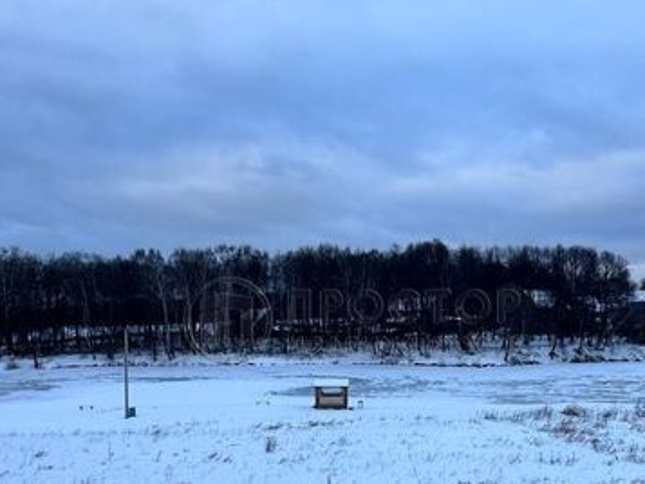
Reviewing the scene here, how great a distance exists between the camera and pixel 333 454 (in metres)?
18.0

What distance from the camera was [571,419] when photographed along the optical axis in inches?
1044

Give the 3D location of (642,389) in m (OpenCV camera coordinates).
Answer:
(19.24, 8.98, 42.74)

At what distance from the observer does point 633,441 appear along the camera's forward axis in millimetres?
20519

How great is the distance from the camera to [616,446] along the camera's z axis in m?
19.4

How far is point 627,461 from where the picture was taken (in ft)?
56.1

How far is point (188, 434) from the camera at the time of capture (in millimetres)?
22339

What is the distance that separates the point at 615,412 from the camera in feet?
96.5

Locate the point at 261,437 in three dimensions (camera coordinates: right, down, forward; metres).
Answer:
(-1.75, 5.82, 21.16)

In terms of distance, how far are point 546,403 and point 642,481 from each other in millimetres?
20818

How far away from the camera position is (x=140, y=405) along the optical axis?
3427cm

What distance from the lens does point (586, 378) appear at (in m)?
51.7

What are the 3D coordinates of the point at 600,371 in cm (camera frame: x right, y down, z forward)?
(2338, 1103, 5996)
